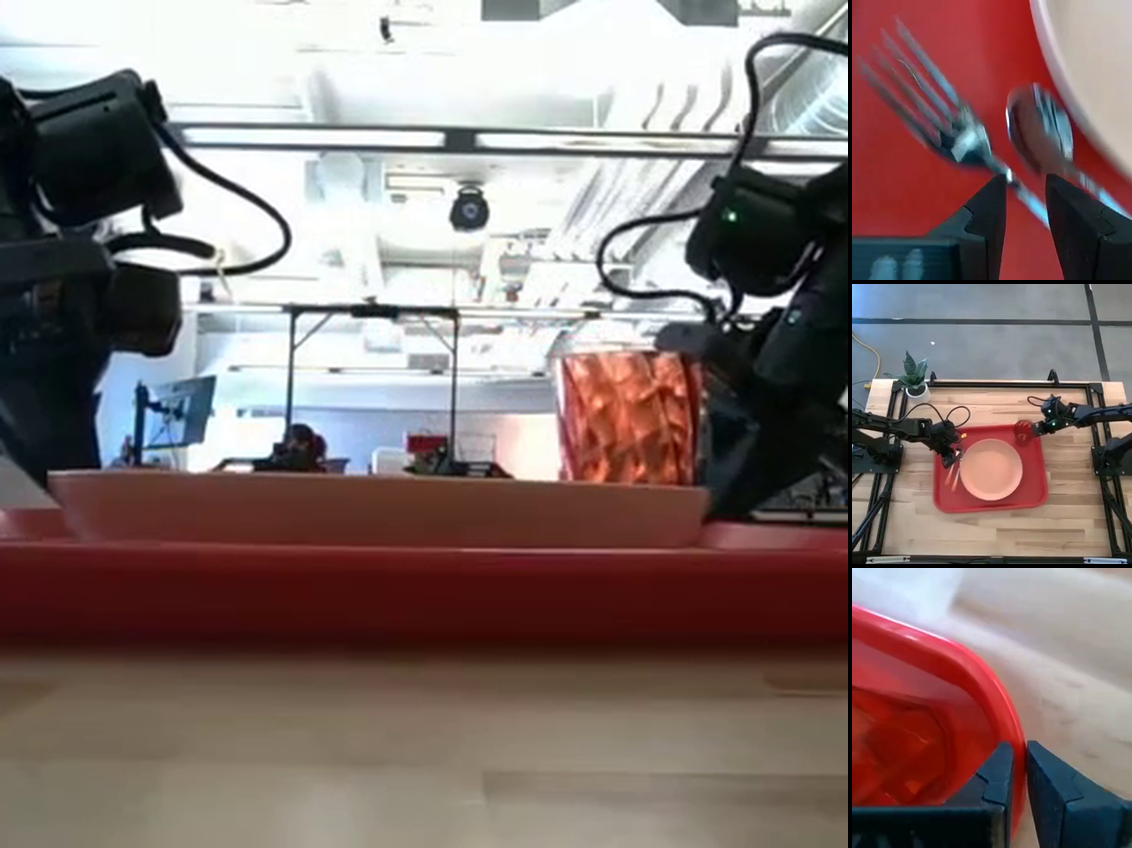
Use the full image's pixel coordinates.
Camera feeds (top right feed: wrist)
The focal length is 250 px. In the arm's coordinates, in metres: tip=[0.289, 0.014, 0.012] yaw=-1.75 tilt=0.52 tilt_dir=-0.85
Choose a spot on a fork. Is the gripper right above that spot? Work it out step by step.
Fork: at (923, 105)
Where the gripper would land: (1008, 180)
Error right in the picture ≈ -0.043 m
Error up in the picture ≈ 0.038 m
Picture right, in the arm's axes = (cos(yaw), sin(yaw)) = (cos(-1.75), sin(-1.75)) = (-0.178, -0.984)
Picture up, in the arm's axes = (-sin(yaw), cos(yaw)) = (0.984, -0.178)
Move = error right * picture right + error up * picture up = -0.043 * (-0.178, -0.984) + 0.038 * (0.984, -0.178) = (0.045, 0.036) m
Target = tip + move = (0.289, 0.014) + (0.045, 0.036) = (0.334, 0.050) m
Distance to move = sqrt(0.045^2 + 0.036^2) = 0.058 m
Lined up (within 0.02 m)? 0.058 >= 0.02, so no
